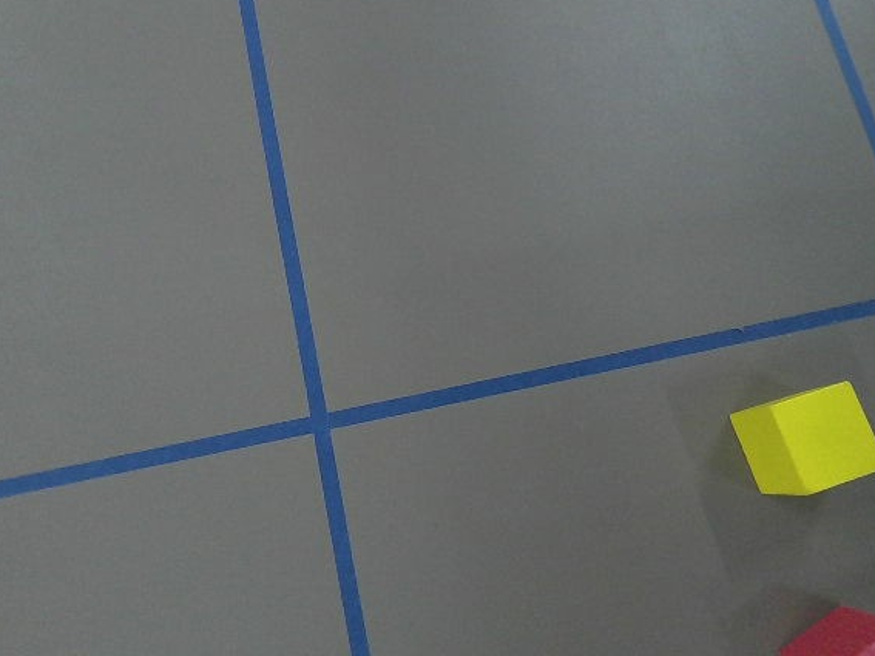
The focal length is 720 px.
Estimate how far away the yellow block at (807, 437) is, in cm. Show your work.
Real span ≈ 5.0 cm
Endpoints: (794, 396), (824, 488)
Span in pixels = √((824 − 794)² + (488 − 396)²) = 97 px
Depth = focal length × real span ÷ span in pixels = 720 × 5.0 ÷ 97 = 37.1 cm
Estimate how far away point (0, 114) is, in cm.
46.6
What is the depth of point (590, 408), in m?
0.437
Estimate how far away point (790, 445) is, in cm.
38.8
